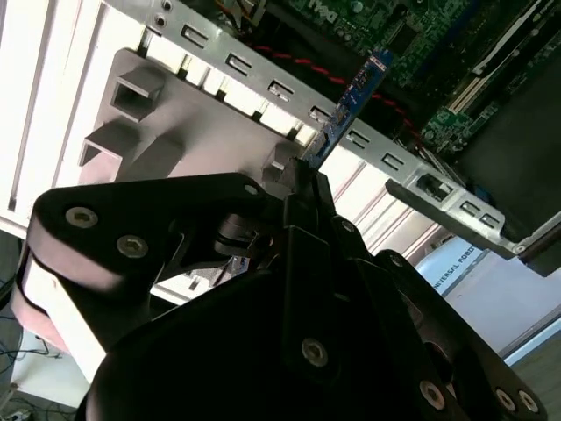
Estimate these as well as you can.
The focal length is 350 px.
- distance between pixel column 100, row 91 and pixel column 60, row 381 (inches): 82.6
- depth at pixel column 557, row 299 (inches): 16.7
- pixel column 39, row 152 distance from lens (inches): 14.7
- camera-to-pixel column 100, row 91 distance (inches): 13.1
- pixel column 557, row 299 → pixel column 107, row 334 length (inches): 20.7
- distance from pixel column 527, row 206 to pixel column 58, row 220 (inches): 11.1
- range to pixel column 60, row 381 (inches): 72.8
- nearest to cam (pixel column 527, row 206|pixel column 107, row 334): pixel column 107, row 334
